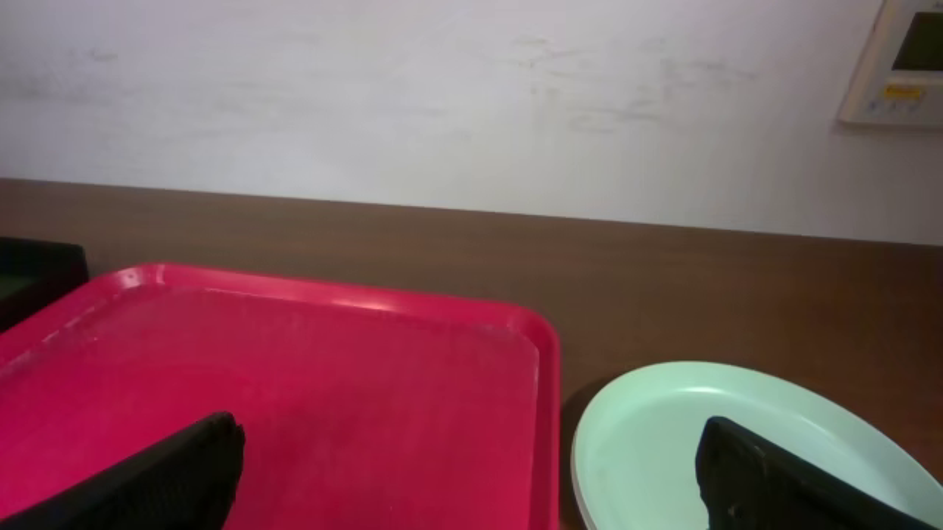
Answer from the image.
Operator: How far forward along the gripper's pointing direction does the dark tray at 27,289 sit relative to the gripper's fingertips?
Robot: About 25.4 centimetres.
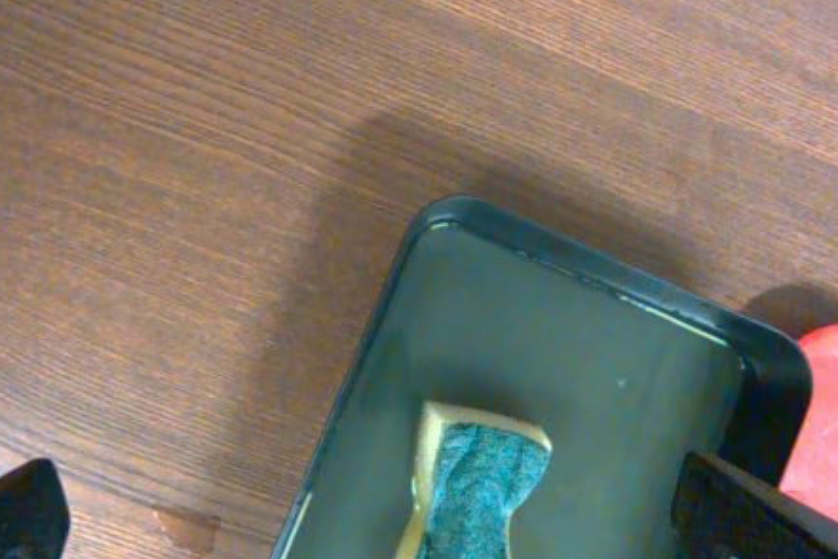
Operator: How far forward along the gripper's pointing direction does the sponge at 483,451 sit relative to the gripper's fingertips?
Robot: About 13.0 centimetres.
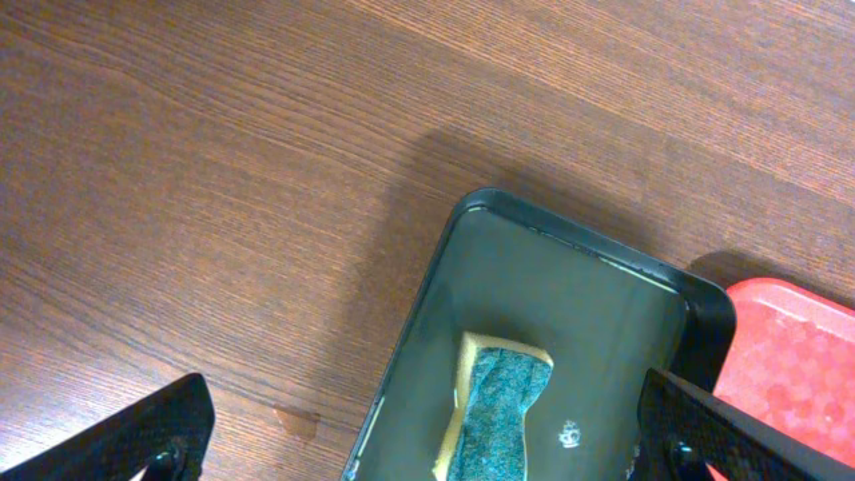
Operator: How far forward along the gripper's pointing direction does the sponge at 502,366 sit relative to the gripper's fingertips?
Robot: About 13.1 centimetres.
